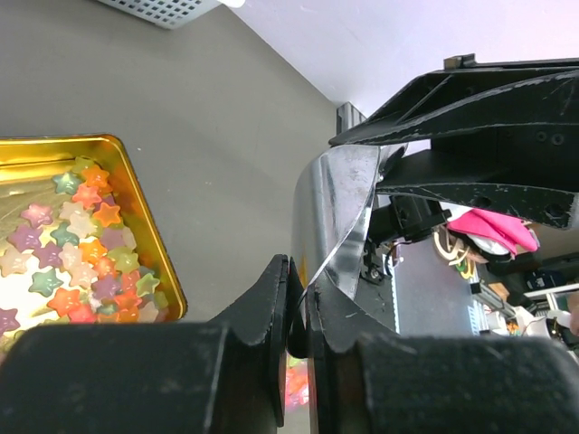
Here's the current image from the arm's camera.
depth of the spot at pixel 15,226 26.6 cm
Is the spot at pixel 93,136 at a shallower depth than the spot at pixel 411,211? yes
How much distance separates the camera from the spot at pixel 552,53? 66.8 cm
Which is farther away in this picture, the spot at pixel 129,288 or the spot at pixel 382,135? the spot at pixel 129,288
